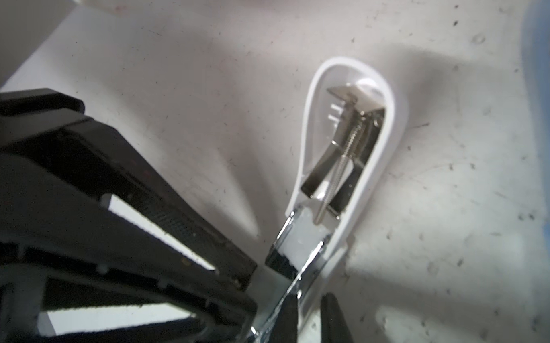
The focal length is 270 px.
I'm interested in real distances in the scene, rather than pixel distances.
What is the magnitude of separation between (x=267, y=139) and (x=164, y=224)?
5.4cm

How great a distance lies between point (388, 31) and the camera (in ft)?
0.33

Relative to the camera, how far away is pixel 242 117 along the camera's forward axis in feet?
0.46

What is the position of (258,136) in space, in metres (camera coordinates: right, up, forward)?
(-0.007, 0.016, 0.132)

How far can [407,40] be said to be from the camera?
9.5 cm

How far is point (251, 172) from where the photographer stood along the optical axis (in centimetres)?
13.3

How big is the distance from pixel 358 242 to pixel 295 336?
0.132ft

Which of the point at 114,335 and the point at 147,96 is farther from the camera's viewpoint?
the point at 147,96

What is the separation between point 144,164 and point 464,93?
0.12 m

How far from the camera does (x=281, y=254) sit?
4.17 inches

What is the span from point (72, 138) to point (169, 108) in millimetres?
83

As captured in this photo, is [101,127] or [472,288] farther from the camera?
[101,127]

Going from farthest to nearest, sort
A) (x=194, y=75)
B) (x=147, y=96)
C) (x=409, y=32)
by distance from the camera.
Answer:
(x=147, y=96), (x=194, y=75), (x=409, y=32)

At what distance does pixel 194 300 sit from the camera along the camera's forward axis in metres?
0.09

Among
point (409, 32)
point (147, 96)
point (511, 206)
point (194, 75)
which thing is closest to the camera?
point (511, 206)

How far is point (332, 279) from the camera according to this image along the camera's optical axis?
10.7 centimetres

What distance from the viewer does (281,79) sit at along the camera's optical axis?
0.417 feet

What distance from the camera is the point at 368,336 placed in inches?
3.83

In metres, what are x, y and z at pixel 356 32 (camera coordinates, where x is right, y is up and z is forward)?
(0.034, 0.055, 0.107)

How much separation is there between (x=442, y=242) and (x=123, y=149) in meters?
0.12

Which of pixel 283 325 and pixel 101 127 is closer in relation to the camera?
pixel 283 325

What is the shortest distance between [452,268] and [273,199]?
0.241 feet

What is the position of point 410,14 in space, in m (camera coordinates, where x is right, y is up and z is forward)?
(0.052, 0.057, 0.095)
